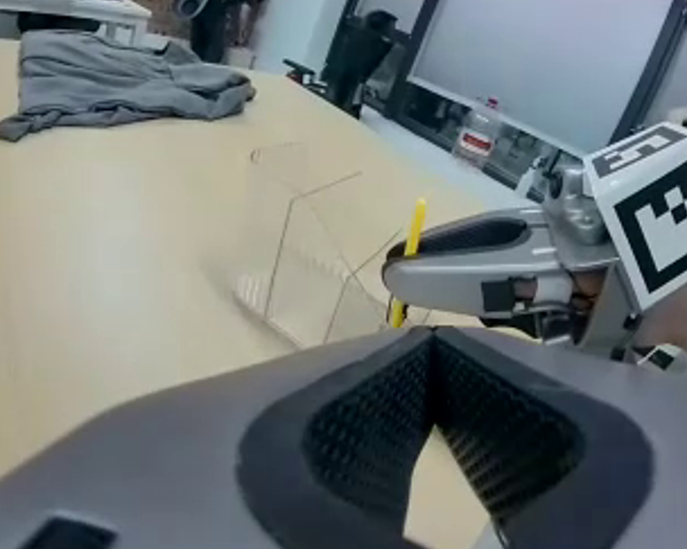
- Estimate the distance between the camera and the point at (477, 16).
- Approx. 1.853 meters.
- Is the point at (561, 132) less than 1.4 meters away from where the picture was taken?
- No.
- Please report the distance between the lens and the point at (514, 28).
- Approx. 1.707 meters.
- How far is the box seen at (310, 249) from me, looking through this camera?
- Approx. 0.225 meters.
